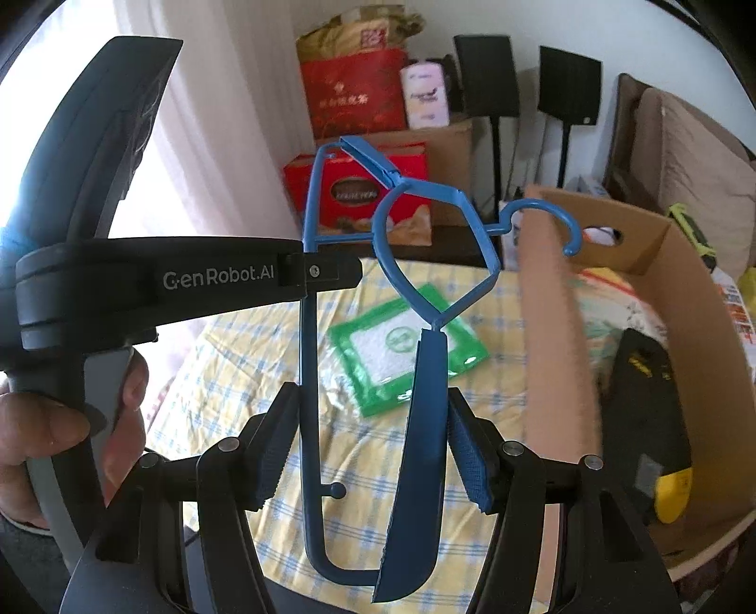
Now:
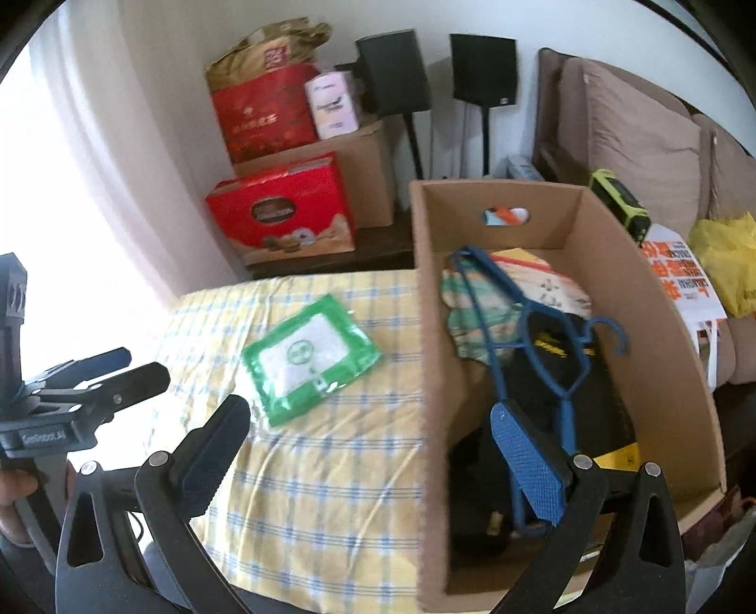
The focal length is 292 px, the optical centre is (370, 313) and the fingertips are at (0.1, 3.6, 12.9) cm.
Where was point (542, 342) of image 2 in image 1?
[634, 360]
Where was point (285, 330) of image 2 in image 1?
[382, 314]
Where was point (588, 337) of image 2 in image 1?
[665, 362]
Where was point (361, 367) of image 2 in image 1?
[466, 364]
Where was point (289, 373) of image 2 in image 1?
[387, 361]
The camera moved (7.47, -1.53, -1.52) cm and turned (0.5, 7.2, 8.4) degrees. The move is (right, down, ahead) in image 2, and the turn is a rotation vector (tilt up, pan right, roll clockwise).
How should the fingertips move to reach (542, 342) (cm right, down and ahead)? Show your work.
In image 1: (634, 360)
Lens distortion: too large to triangulate
Depth ≈ 25.0 cm
Right of the camera ≈ 16.9 cm
Down from the camera ≈ 2.8 cm
Offset = (right, down, depth) − fingertips = (16.9, 2.8, 25.0) − (0.1, 3.6, 12.9) = (16.8, -0.8, 12.1) cm
If I closed now, would that point be between the fingertips? no
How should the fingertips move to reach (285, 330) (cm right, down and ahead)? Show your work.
In image 1: (382, 314)
Lens distortion: small
With the camera's turn undone = (382, 314) rotated by (-0.5, -7.2, -8.4) degrees = (346, 317)
Parallax in x = 346 − 285 = 61 px
Pixels from centre = 346 − 370 = -24 px
Depth = (focal length × move right − pixels from centre × move ahead) ÷ parallax = (292 × 7.47 − (-24) × (-1.52)) ÷ 61 = (2181.24 − 36.48) ÷ 61 = 2144.76 ÷ 61 = 35.2 cm
Right of the camera ≈ -10.6 cm
Down from the camera ≈ 2.1 cm
Offset = (right, down, depth) − fingertips = (-10.6, 2.1, 35.2) − (0.1, 3.6, 12.9) = (-10.7, -1.5, 22.3) cm
If I closed now, would that point be between the fingertips? no
